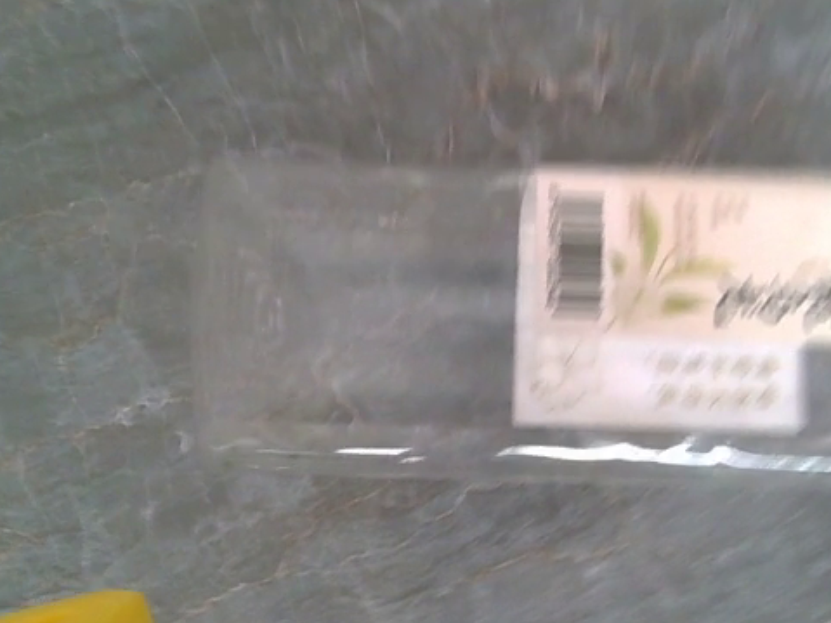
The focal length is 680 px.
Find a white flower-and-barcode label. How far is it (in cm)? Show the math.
Location: (677, 292)
Endpoints: (714, 427), (722, 174)
Size in pixels = √((722 - 714)² + (427 - 174)²) = 253 px
True size ≈ 7.1 cm
Depth = focal length · true size / size in pixels = 680 · 7.1 / 253 = 19.1 cm
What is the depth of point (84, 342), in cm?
18.9
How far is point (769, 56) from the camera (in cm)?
18.8
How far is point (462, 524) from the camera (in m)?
0.191
